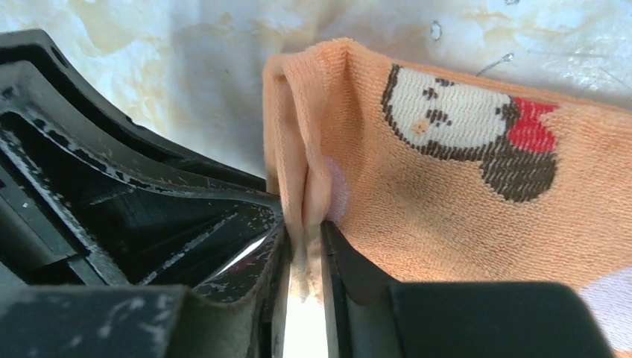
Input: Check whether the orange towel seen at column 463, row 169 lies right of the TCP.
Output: Yes
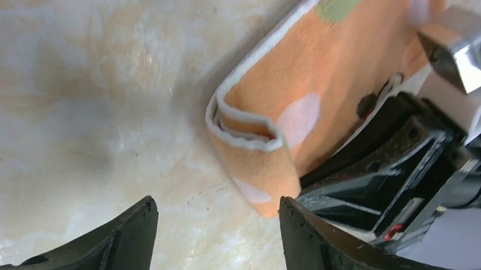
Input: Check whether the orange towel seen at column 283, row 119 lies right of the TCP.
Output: Yes
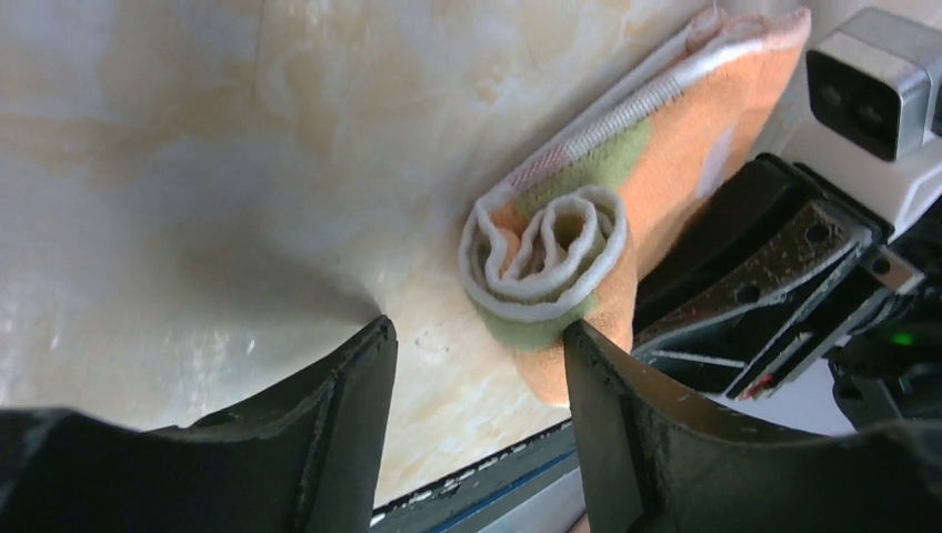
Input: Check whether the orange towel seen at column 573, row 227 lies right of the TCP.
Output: Yes
